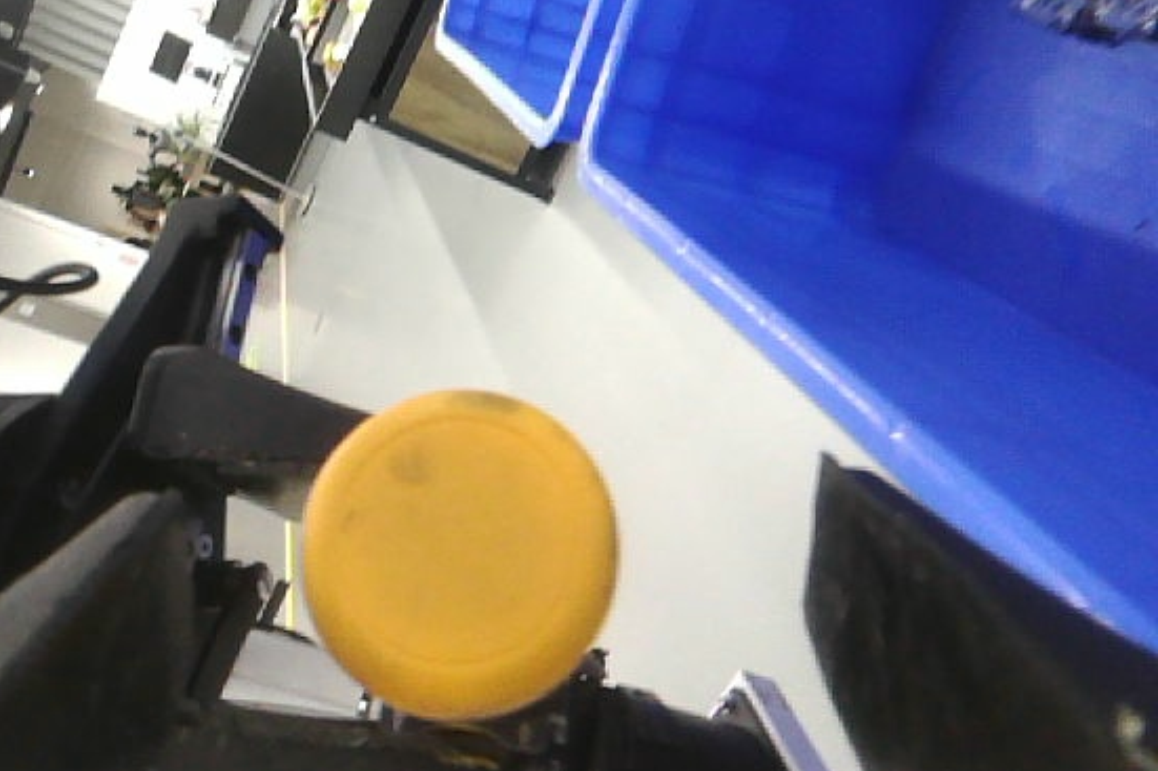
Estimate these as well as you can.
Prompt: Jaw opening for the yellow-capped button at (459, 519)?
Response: 3.7 cm

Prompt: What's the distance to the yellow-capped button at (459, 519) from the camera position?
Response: 12.3 cm

